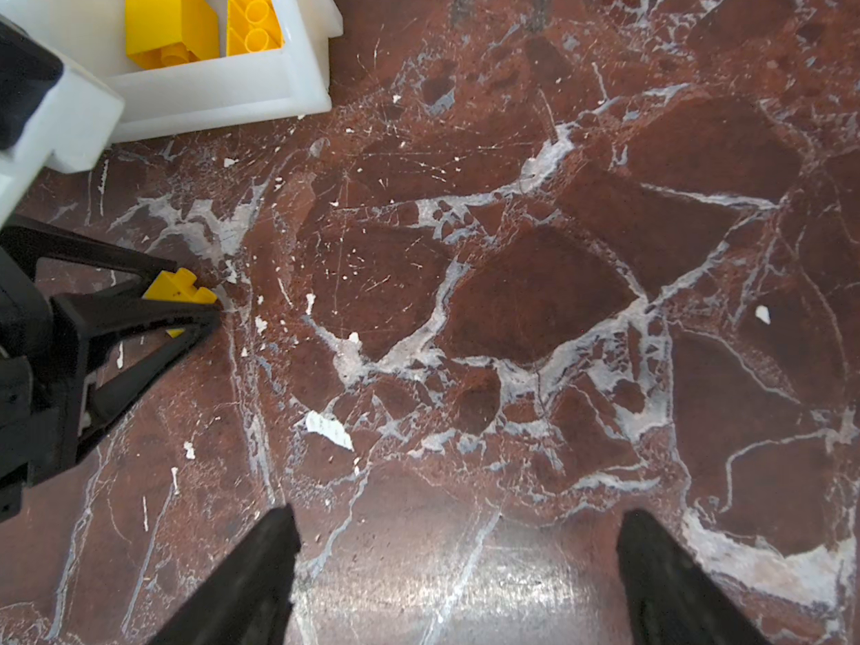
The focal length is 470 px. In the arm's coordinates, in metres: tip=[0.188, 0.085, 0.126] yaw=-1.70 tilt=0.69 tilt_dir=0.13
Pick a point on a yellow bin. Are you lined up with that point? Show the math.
Yellow bin: pixel (308, 87)
Spot straight below the gripper: (501, 435)
Offset right in the picture ≈ -0.079 m
Offset up in the picture ≈ 0.146 m
Picture right, in the arm's axes = (cos(yaw), sin(yaw)) = (cos(-1.70), sin(-1.70)) = (-0.129, -0.992)
Picture up, in the arm's axes = (-sin(yaw), cos(yaw)) = (0.992, -0.129)
Move = offset right * picture right + offset up * picture up = -0.079 * (-0.129, -0.992) + 0.146 * (0.992, -0.129) = (0.155, 0.060) m
New position = tip + move = (0.188, 0.085) + (0.155, 0.060) = (0.343, 0.145) m
Length of the move = sqrt(0.155^2 + 0.060^2) = 0.166 m
Lined up (within 0.02 m)? 0.166 >= 0.02, so no
